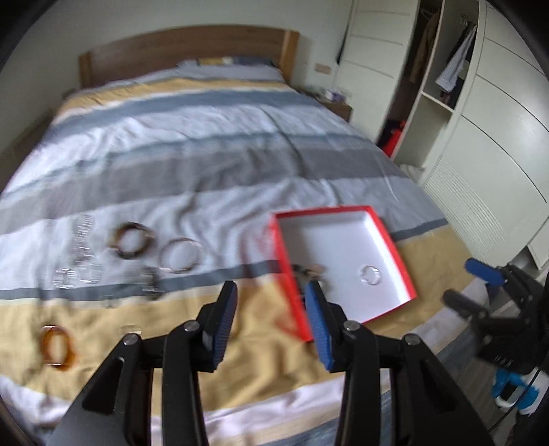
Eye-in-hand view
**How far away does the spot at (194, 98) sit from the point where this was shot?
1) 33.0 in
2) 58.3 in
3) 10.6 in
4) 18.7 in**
1)

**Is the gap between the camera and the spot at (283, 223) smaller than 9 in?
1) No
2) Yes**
1)

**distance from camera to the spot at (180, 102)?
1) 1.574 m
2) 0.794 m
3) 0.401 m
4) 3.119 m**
2)

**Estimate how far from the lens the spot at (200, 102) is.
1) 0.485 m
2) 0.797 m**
2)

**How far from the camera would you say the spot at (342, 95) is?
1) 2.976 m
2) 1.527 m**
2)

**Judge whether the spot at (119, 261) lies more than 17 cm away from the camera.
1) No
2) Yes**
2)

